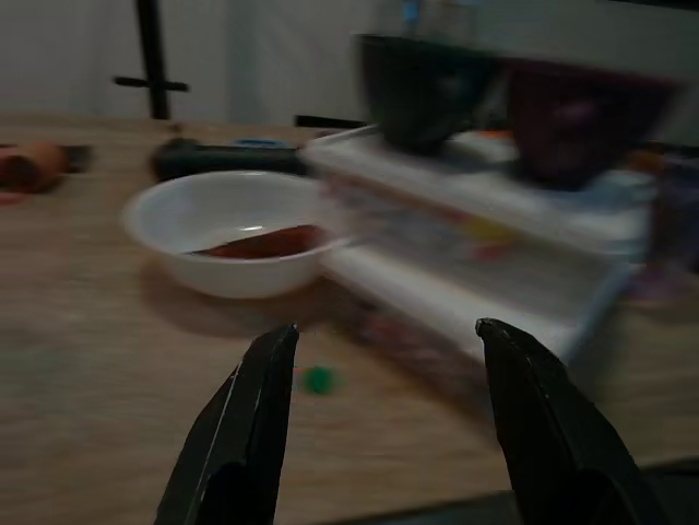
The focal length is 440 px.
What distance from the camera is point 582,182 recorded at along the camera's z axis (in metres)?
0.269

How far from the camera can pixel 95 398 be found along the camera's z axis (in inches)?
9.08

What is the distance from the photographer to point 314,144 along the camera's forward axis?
302mm

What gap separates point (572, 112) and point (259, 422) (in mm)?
233

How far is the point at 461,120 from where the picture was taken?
28.3 cm

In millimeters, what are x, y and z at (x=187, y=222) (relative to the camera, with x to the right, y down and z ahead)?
(-130, -27, 361)

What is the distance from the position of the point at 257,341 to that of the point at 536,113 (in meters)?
0.220

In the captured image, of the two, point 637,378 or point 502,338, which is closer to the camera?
point 502,338

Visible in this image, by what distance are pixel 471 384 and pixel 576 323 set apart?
65 millimetres

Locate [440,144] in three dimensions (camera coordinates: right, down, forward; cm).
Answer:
(6.3, -7.6, 30.3)

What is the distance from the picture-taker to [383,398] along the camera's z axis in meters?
0.251

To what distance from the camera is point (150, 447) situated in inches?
8.23

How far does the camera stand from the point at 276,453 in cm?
8.6

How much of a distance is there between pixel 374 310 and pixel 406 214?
63 mm

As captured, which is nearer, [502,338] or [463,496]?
[502,338]

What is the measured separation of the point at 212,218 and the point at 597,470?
13.99 inches

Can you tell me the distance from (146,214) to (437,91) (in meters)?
0.219

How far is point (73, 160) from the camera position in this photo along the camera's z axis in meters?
0.502

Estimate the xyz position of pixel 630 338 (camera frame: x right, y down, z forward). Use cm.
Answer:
(20.9, 6.0, 32.6)

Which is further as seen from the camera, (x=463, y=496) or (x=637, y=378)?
(x=637, y=378)

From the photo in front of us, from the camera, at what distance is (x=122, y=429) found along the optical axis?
217 millimetres

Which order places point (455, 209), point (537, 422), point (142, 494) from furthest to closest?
point (455, 209) → point (142, 494) → point (537, 422)

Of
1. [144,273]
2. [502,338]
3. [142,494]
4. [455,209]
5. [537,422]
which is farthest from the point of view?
[144,273]
